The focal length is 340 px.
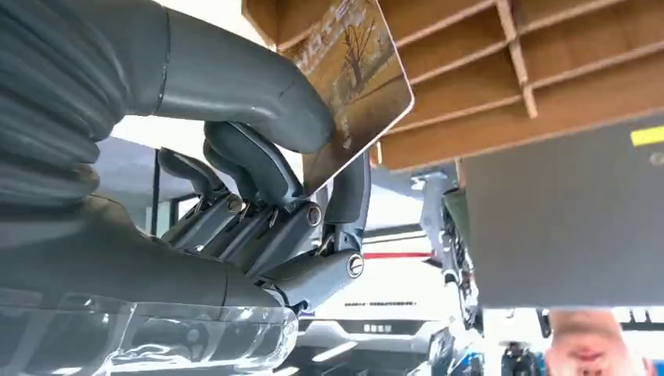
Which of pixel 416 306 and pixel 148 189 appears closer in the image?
pixel 148 189

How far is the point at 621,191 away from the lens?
0.907 feet

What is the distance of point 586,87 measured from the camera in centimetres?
17.5

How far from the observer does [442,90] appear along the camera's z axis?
19.7cm

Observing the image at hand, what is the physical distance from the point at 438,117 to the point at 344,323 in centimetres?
863.6

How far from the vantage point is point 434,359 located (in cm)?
474.4

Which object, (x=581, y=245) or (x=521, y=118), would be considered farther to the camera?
(x=581, y=245)

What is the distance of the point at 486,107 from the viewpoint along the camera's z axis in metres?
0.184

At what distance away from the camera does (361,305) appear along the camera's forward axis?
8040mm

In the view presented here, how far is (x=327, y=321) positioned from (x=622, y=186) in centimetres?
875.5

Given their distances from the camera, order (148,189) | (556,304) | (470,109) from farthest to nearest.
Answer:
(148,189) > (556,304) > (470,109)

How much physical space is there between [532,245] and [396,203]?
16.449 feet

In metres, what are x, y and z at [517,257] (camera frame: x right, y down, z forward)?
(0.162, 0.058, 0.296)

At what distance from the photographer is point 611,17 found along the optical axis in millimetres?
152

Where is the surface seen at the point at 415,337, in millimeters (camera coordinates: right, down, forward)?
(1803, 3175, 7324)

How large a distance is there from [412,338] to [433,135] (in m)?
8.011

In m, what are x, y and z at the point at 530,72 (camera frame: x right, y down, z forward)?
(0.097, -0.058, 0.165)

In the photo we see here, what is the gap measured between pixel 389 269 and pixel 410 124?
7.915 metres

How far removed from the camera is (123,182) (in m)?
3.123

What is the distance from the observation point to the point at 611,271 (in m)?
0.263

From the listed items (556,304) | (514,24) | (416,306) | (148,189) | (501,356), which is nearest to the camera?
(514,24)

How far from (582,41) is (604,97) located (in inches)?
1.34

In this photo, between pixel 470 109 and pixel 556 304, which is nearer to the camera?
pixel 470 109
